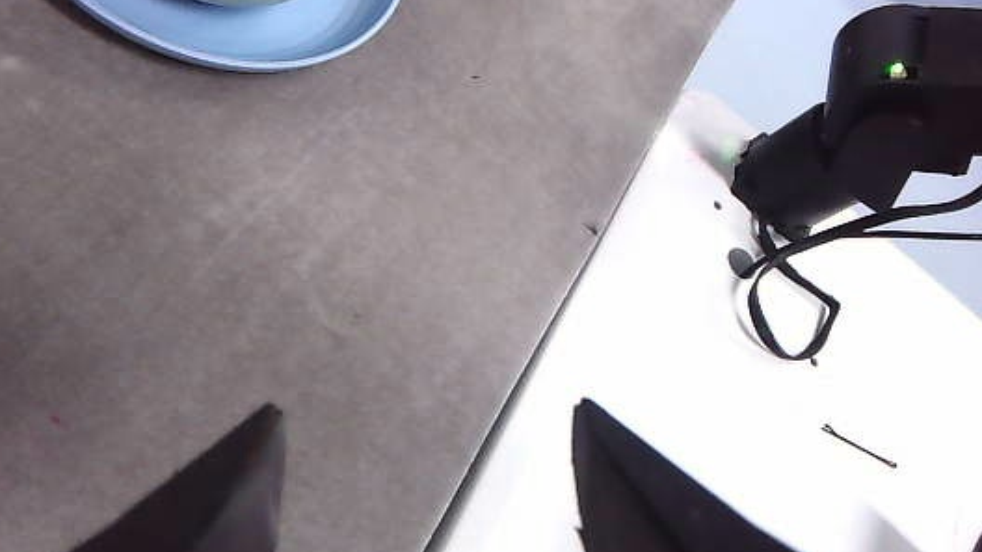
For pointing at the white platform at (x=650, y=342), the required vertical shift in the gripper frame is down.
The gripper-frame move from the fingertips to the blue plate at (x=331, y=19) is 0.051 m left, 0.018 m up and 0.335 m forward.
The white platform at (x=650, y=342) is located 0.346 m from the end effector's fingertips.
